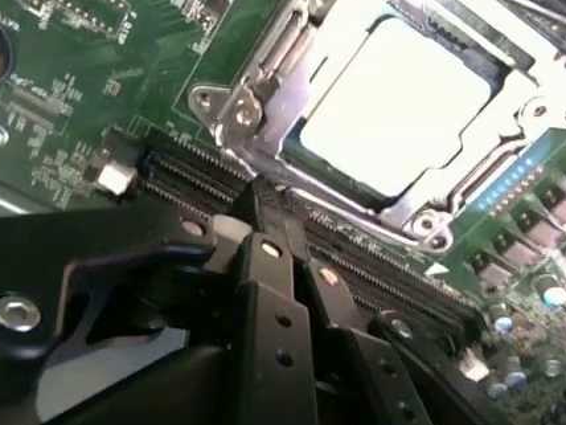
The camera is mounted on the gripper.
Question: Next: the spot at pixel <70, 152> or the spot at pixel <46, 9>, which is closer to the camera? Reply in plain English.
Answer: The spot at pixel <46, 9>, by the look of it.

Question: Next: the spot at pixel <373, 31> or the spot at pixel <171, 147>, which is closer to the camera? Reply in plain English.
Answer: The spot at pixel <373, 31>, by the look of it.

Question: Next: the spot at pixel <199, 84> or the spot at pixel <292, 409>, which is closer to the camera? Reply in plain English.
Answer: The spot at pixel <292, 409>, by the look of it.

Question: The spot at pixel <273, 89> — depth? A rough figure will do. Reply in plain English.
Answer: 6 inches, roughly.

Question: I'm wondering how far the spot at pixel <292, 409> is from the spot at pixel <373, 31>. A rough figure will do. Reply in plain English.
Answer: Around 4 inches, point to point.

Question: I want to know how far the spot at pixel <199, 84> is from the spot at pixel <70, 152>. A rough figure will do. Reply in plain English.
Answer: ~2 inches

